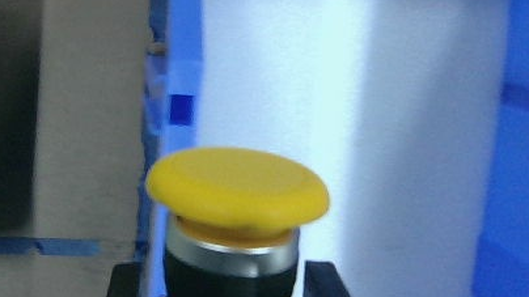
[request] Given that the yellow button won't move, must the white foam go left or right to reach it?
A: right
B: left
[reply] B
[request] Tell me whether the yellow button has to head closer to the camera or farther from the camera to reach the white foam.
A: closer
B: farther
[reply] B
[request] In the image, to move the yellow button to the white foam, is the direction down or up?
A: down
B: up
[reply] B
